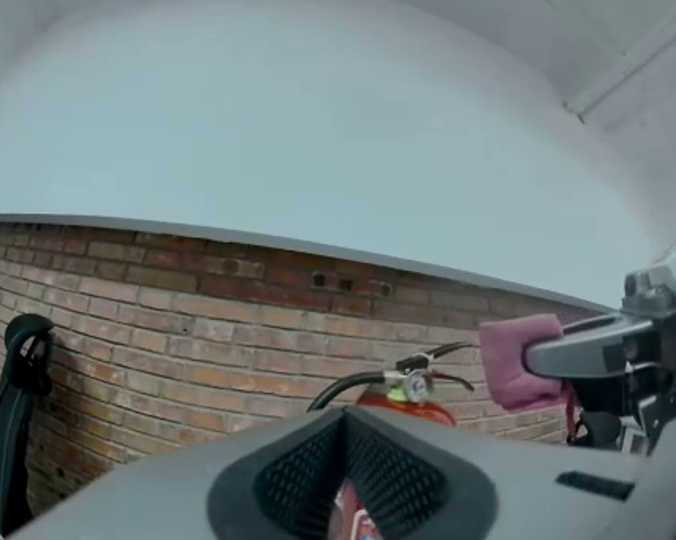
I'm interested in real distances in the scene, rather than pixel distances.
Tell me how far it is between the spot at (326, 186) and the spot at (385, 270).

About 0.296 metres apart.

what is distance between the spot at (227, 179) and the spot at (421, 243)

Close to 0.493 metres.

whether the spot at (413, 298) is farther from the viewer than the spot at (201, 148)
Return a boolean.

True

What's the depth of the spot at (284, 222) in this frame?

Estimated at 0.525 metres.

Could you estimate how far the spot at (385, 270) is from the camera?

Roughly 0.700 metres from the viewpoint.

Using depth, how far is the spot at (284, 222) from the spot at (413, 298)?

0.432 metres or so.

